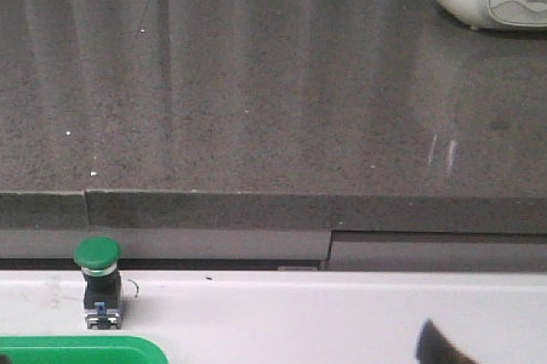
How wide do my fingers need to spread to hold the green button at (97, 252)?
3.6 cm
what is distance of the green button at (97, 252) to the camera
48.9 cm
